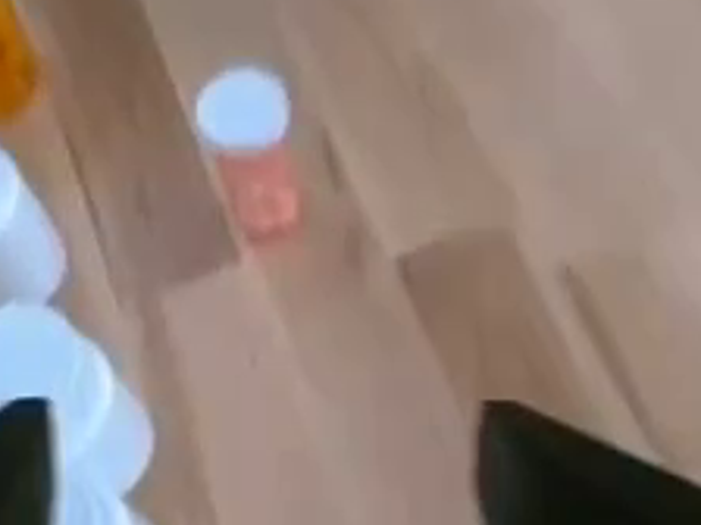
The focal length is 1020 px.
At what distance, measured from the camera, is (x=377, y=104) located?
0.355 metres

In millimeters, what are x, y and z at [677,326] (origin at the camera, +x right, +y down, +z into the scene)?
(93, 19, 314)

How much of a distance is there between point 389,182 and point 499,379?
7.5 centimetres

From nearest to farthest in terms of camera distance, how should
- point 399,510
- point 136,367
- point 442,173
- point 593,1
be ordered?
point 399,510 < point 136,367 < point 442,173 < point 593,1

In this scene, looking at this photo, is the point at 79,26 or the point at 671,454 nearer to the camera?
the point at 671,454

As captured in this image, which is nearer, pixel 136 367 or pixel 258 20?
pixel 136 367

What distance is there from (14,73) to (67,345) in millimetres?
146

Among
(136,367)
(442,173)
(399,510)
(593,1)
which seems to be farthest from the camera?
(593,1)

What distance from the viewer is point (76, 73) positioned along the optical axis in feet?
1.219

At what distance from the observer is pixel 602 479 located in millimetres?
88

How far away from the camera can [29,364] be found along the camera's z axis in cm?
24.4

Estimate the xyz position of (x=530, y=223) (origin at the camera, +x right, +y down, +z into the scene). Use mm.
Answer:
(54, -12, 331)

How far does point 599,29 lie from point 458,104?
0.055 m

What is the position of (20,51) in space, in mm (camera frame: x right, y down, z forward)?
(-119, -76, 351)

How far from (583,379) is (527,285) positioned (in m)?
0.033

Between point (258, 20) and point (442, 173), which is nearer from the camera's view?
point (442, 173)

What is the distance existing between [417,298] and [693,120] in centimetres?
10.6

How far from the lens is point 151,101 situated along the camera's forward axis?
0.363m

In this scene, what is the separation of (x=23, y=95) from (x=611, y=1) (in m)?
0.210

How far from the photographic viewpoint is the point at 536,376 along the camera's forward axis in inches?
12.18

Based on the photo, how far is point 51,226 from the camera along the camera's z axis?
34.3 cm

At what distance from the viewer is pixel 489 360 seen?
12.28 inches

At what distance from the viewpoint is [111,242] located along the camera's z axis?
0.338 meters
